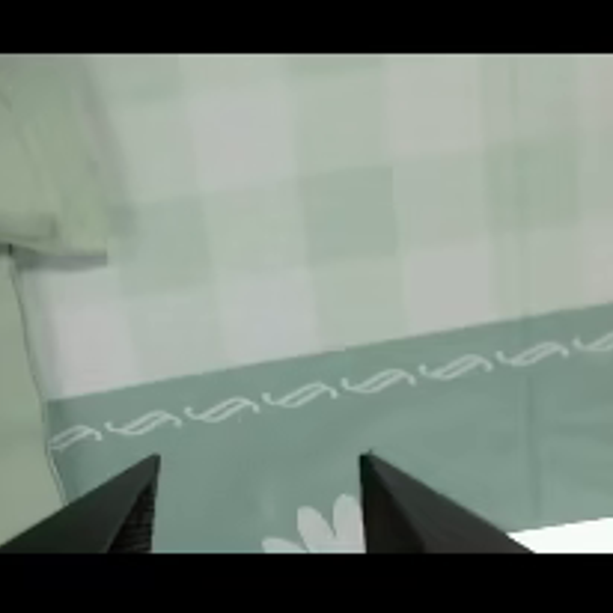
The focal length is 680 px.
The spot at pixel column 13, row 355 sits 0.306 m from the camera.
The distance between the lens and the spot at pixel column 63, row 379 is 0.312 m.
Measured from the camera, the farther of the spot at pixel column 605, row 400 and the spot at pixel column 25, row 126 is the spot at pixel column 605, row 400.
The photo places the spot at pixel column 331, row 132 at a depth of 0.314 m.
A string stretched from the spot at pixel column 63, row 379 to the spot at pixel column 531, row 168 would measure 0.240 m.
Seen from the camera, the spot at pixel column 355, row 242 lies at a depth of 0.324 m.
